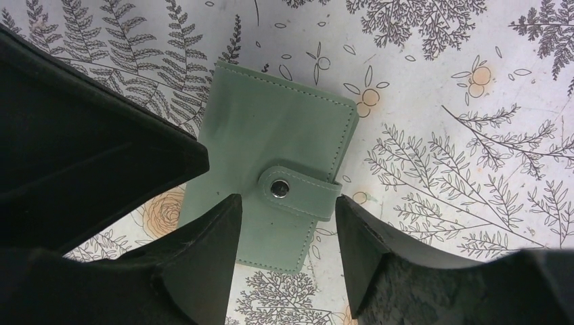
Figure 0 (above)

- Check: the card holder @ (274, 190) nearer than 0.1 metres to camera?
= no
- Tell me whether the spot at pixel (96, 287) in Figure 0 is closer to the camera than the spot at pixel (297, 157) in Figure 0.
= yes
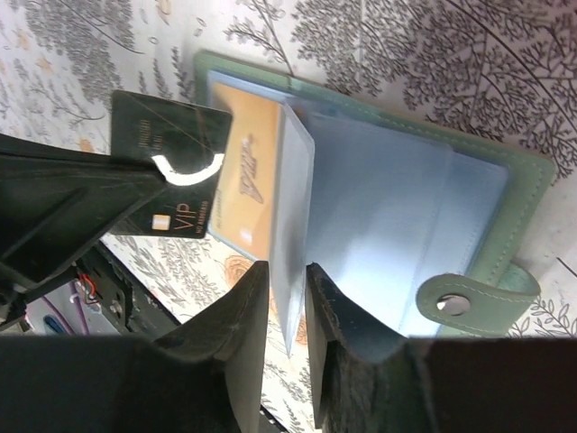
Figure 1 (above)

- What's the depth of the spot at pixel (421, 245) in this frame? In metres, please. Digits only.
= 0.155
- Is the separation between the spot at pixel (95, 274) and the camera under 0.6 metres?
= yes
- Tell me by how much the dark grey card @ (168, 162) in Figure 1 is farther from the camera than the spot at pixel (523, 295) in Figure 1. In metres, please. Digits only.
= 0.067
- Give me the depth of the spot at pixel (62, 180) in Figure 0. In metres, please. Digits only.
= 0.088
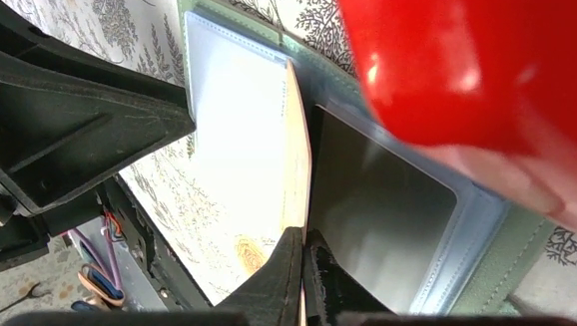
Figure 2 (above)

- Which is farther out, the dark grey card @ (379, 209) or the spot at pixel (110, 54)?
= spot at pixel (110, 54)
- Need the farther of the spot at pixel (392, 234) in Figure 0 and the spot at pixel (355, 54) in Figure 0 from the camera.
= spot at pixel (355, 54) in Figure 0
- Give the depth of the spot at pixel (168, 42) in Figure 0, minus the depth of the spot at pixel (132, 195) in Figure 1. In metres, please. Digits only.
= -0.044
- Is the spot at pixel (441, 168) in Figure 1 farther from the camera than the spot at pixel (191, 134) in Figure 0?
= no
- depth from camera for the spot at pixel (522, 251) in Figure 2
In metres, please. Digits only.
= 0.110
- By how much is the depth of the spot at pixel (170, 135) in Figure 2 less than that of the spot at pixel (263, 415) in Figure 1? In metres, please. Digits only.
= 0.109
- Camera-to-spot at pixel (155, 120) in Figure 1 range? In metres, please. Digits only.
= 0.179
